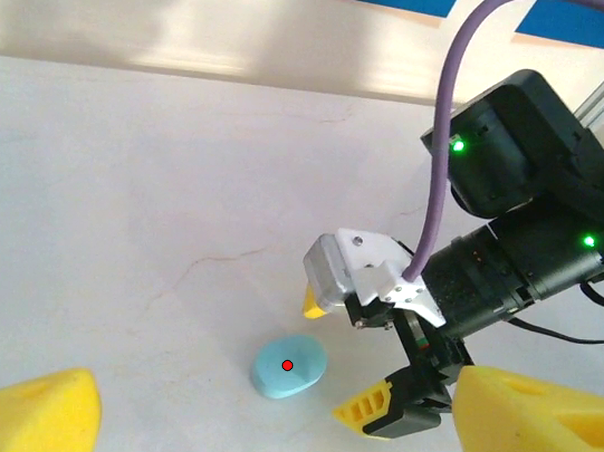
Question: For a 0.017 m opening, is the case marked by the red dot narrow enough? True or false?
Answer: false

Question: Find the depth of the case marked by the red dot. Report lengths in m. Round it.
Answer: 0.33 m

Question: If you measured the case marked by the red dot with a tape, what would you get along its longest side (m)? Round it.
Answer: 0.06 m

